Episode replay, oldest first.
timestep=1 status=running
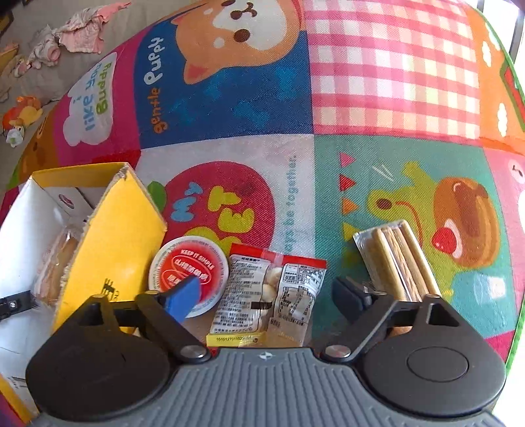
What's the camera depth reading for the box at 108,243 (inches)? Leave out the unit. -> 5.3
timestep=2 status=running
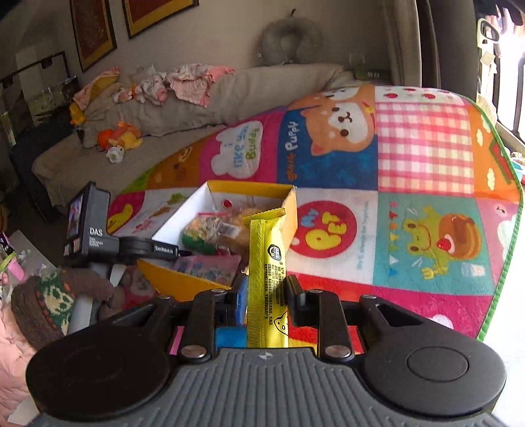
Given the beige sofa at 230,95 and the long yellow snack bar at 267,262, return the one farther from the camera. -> beige sofa
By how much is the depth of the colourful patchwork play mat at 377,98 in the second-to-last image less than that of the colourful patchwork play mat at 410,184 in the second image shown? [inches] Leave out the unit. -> 7.6
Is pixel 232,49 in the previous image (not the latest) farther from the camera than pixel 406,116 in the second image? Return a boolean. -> false
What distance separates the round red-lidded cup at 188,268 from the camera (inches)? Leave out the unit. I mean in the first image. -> 6.6
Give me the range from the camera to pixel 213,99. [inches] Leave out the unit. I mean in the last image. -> 45.9
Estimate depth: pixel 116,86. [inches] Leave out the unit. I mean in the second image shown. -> 60.6
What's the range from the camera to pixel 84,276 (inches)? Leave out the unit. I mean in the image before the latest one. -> 4.4
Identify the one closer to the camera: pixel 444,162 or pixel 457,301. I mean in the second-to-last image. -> pixel 457,301
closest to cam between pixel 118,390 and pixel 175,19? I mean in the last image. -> pixel 118,390
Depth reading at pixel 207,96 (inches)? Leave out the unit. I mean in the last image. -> 46.0
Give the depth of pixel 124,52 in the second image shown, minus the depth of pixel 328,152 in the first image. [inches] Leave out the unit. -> 46.0
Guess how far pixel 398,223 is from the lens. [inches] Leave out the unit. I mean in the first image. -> 6.7
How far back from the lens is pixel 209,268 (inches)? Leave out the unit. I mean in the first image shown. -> 6.6
